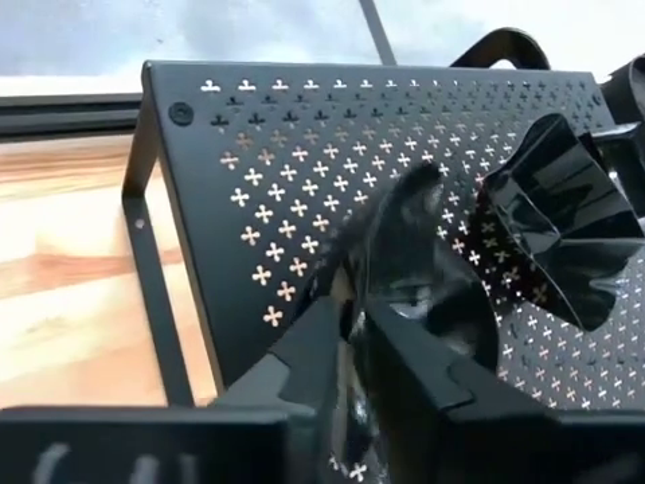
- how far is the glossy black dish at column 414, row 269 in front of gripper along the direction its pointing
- 2.1 in more.
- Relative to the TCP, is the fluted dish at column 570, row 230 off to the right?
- yes
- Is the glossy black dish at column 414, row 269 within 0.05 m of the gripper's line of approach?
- yes
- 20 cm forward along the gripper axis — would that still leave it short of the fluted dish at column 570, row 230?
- no
